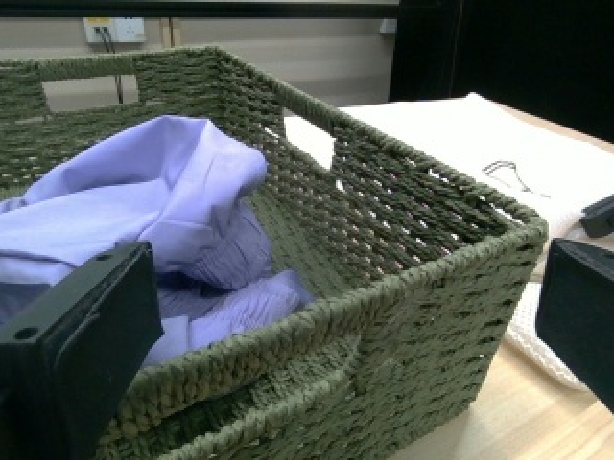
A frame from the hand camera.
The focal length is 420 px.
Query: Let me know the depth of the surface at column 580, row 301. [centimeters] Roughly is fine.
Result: 8 centimeters.
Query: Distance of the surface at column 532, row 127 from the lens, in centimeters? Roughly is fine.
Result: Roughly 60 centimeters from the viewpoint.
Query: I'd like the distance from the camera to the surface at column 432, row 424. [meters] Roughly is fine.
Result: Somewhere near 0.21 meters.
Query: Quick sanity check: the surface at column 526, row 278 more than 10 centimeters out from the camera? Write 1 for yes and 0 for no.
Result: 1
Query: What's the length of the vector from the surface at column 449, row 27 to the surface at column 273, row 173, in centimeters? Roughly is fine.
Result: ~132 centimeters
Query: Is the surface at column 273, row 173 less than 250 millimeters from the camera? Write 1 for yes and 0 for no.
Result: 0
